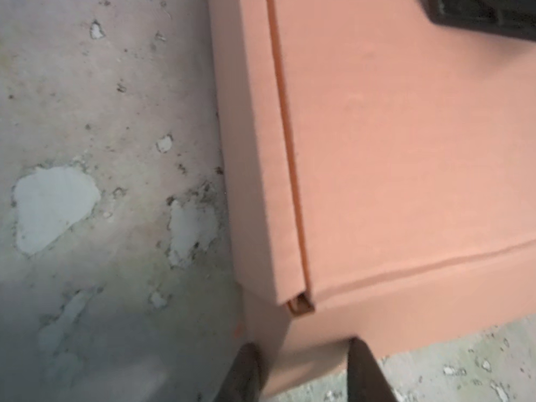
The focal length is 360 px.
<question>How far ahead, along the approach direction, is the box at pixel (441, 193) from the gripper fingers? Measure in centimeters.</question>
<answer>I'd say 1.9cm.</answer>
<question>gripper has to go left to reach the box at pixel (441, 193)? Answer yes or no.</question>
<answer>no</answer>
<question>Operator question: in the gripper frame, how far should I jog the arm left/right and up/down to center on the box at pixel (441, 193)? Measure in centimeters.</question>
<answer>Move 3.8cm to the right and 3.5cm up.</answer>
